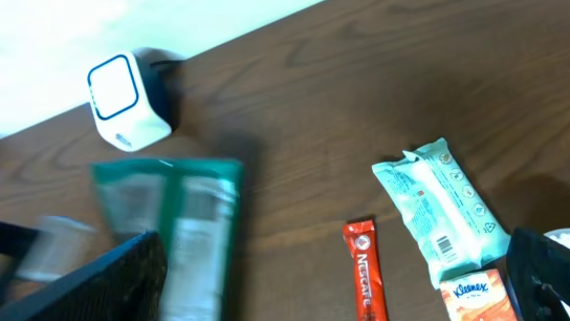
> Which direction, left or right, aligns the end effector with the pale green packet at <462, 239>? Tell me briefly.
Right for the pale green packet at <462, 239>.
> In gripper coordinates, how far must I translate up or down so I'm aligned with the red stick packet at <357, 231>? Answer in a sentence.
The gripper's vertical error to the red stick packet at <357, 231>, expressed in its own frame, is 6.9 in down.
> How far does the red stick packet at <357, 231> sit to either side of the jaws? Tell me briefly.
Looks like 1.1 in right.
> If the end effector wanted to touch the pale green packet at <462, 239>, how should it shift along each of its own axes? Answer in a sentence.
Go 4.9 in right, 5.9 in down and 7.0 in forward.
